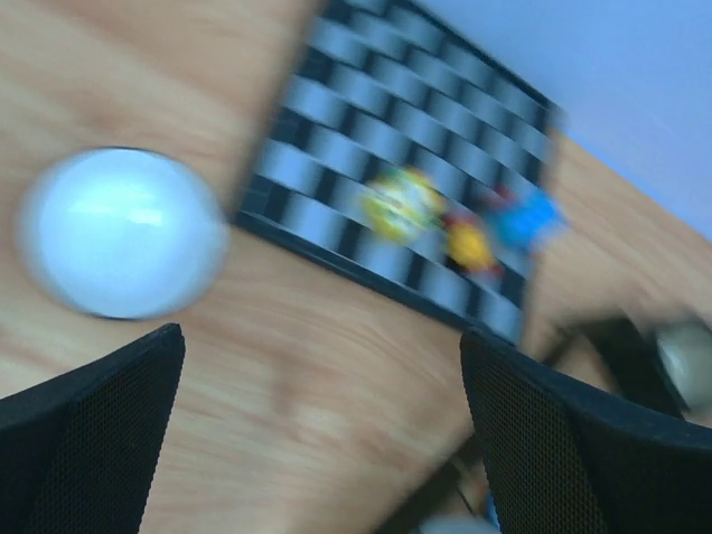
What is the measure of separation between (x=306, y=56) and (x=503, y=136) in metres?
0.238

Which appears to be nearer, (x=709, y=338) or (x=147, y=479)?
(x=147, y=479)

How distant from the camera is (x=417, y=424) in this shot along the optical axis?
17.27 inches

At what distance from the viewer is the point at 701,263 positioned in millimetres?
733

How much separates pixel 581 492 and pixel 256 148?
1.256ft

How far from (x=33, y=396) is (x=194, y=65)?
384 mm

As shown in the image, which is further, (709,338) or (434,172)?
(709,338)

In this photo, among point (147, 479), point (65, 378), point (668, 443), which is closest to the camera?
point (668, 443)

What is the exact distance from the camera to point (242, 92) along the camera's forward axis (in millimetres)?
422

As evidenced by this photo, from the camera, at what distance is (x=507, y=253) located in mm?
511

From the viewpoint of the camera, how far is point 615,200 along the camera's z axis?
660 mm

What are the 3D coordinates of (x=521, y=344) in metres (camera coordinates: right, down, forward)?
(0.165, 0.078, 0.496)

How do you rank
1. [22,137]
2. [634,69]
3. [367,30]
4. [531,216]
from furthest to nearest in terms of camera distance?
[634,69]
[367,30]
[531,216]
[22,137]

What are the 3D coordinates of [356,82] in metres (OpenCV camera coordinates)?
(0.000, -0.175, 0.460)

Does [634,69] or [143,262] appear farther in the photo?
[634,69]

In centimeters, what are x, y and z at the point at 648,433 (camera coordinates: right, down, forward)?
(4.1, 2.4, 7.1)

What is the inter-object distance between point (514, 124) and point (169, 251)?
40.8cm

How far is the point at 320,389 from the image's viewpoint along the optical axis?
1.315 feet

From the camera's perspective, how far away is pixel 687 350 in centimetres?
54.2

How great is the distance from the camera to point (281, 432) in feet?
1.235

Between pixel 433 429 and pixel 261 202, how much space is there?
25.6 centimetres

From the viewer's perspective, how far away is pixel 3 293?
303 mm

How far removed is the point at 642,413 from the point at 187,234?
0.324 metres
